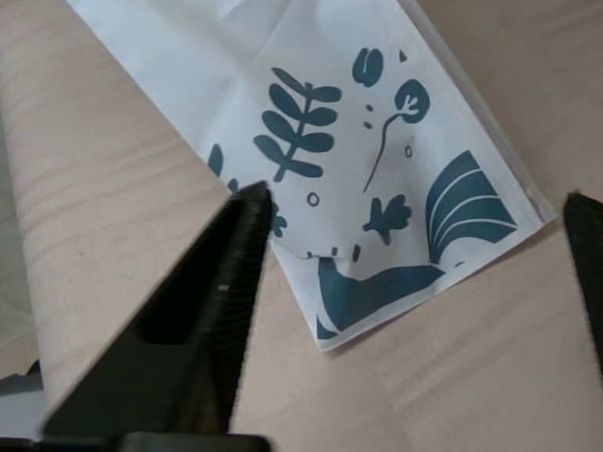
<question>Which one is deeper in the image, the spot at pixel x=299, y=348 or the spot at pixel x=39, y=185?</question>
<answer>The spot at pixel x=39, y=185</answer>
<question>Which of the spot at pixel x=108, y=74 and the spot at pixel x=291, y=451 is the camera farther from?</question>
<answer>The spot at pixel x=108, y=74</answer>
<question>How much deeper does the spot at pixel x=8, y=275 sit in the image than the spot at pixel x=592, y=418, in inches? A rough figure will do.</question>
<answer>47 inches</answer>
<question>what depth is the spot at pixel x=528, y=389 at
Give it in inches. A rough figure will do.</question>
<answer>6 inches</answer>
